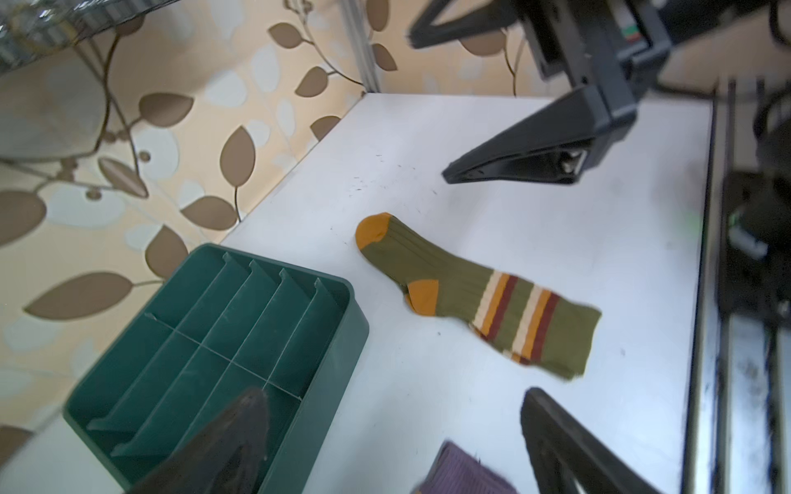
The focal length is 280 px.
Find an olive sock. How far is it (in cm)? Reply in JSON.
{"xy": [534, 326], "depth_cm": 30.1}
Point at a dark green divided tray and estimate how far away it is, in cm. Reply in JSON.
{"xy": [259, 336], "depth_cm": 33.2}
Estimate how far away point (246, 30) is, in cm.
52.9
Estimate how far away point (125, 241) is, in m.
0.47
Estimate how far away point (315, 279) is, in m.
0.34
